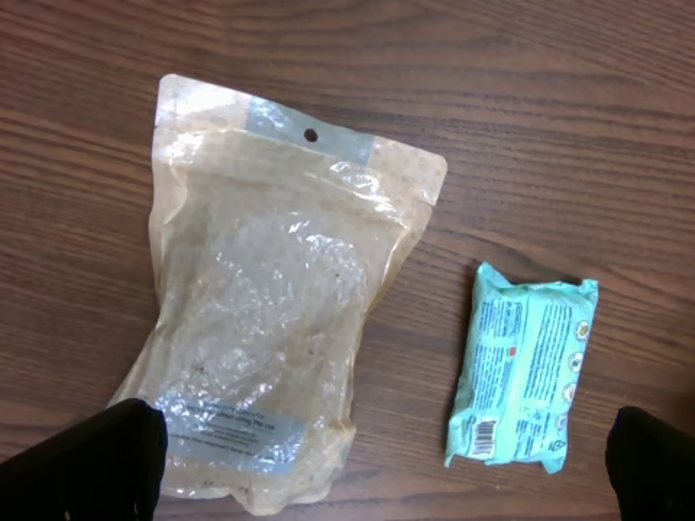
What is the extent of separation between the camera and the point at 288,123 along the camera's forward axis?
0.26 m

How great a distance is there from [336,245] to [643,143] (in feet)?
0.70

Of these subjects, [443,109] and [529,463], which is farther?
[529,463]

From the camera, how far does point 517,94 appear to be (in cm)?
28.5

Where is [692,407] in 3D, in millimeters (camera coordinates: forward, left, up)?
(308, -241, -103)

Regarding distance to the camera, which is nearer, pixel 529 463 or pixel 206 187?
pixel 206 187

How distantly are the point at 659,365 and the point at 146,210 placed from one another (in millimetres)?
343

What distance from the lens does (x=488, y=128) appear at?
0.29 metres

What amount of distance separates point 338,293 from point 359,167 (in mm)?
70

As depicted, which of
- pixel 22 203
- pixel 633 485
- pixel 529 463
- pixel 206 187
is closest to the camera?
pixel 633 485

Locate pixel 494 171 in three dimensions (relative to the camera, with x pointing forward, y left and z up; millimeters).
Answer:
(288, -92, 56)

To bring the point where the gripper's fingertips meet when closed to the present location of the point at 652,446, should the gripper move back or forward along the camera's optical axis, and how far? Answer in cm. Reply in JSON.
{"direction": "back", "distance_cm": 1.8}

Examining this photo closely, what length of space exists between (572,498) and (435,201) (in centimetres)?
22.6

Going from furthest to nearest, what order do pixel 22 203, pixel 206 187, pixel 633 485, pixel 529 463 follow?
pixel 529 463 > pixel 22 203 > pixel 206 187 > pixel 633 485

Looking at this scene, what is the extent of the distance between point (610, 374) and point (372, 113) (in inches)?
9.10

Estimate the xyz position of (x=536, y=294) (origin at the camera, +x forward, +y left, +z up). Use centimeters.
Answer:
(26.7, -11.0, -2.0)

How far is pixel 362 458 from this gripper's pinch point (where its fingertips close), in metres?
0.22

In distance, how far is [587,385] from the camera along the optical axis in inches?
11.90

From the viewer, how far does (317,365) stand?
25.5 centimetres

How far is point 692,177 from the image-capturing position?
296 mm

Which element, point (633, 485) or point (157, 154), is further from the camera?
point (157, 154)

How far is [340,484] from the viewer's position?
297mm

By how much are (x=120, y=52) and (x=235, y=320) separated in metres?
0.16

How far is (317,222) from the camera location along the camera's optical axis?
0.25 metres

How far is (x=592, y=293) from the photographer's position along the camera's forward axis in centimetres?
27.7

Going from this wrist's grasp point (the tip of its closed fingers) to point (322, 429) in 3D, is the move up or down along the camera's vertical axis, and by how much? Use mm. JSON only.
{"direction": "down", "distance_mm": 59}

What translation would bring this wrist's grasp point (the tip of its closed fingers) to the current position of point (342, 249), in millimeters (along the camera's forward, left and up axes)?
(160, 8, 40)
